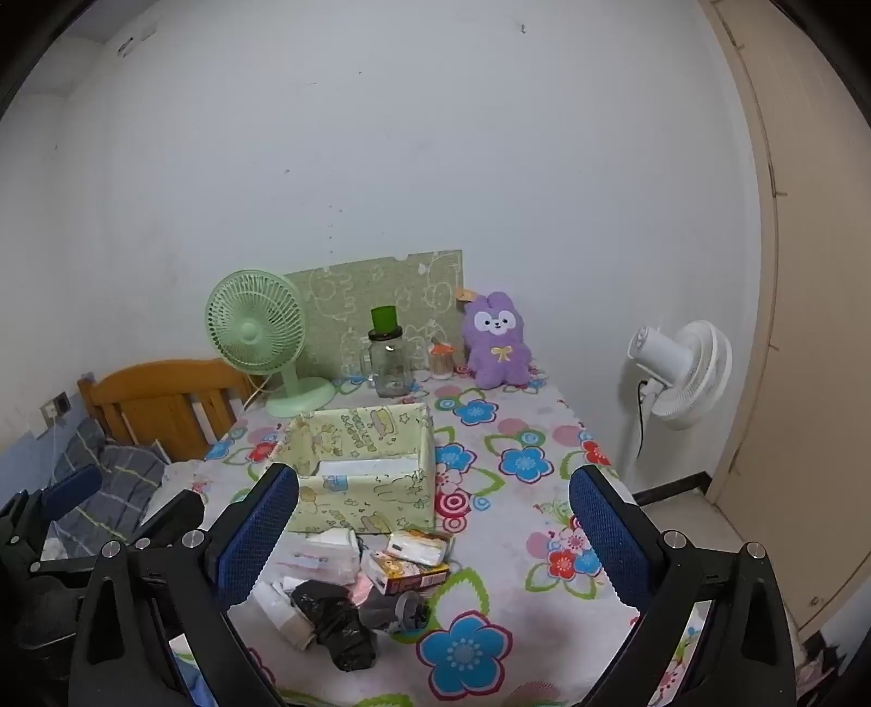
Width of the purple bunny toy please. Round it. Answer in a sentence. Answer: The purple bunny toy has a width of 12 centimeters.
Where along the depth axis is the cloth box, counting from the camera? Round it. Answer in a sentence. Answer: Measured from the camera, the cloth box is 47 centimeters away.
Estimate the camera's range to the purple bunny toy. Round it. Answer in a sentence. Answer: Along the camera's viewing axis, the purple bunny toy is 67 centimeters out.
